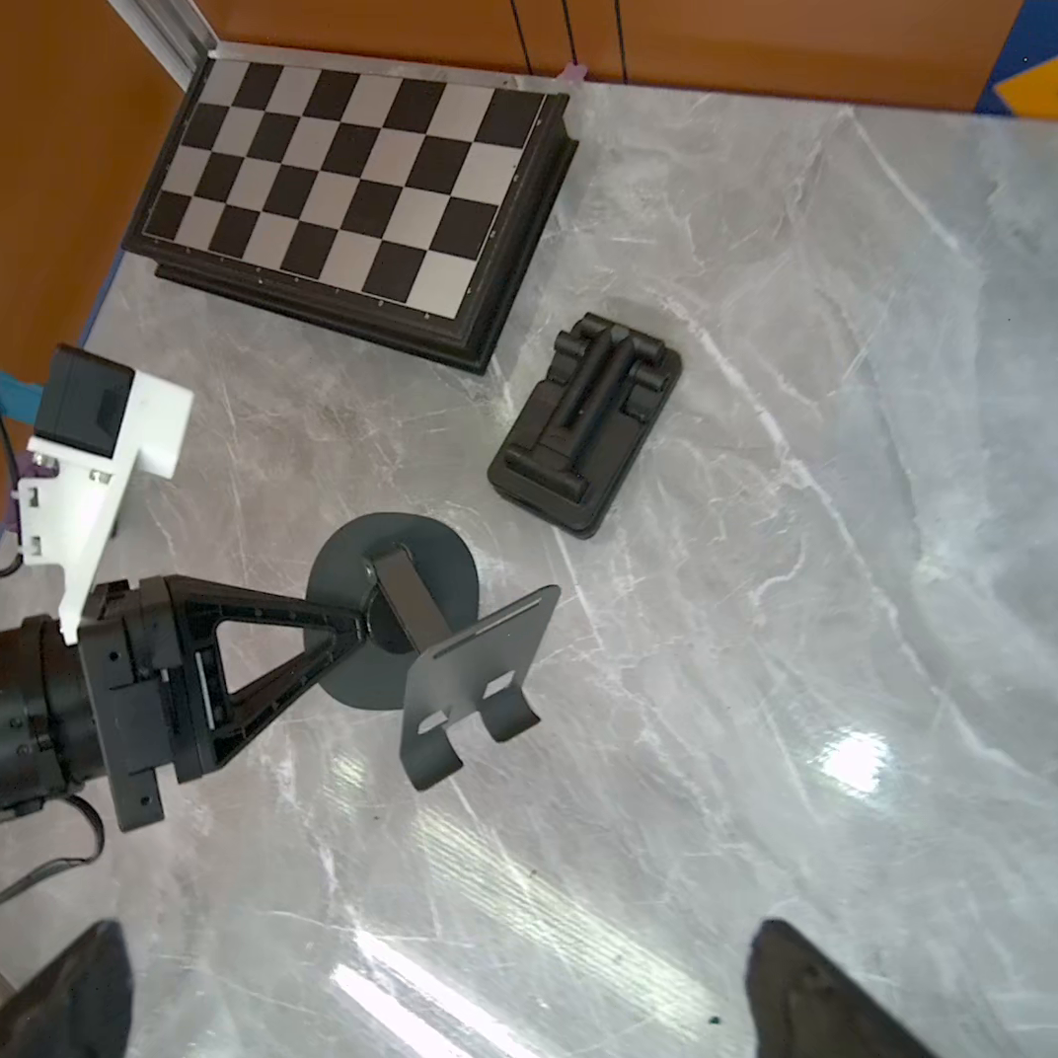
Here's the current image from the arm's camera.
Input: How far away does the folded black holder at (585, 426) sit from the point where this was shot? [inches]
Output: 14.5 in
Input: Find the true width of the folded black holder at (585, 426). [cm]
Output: 7.2 cm
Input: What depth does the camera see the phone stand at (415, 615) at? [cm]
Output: 26.4 cm
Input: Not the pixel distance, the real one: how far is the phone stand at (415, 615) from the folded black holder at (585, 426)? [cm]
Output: 16.7 cm
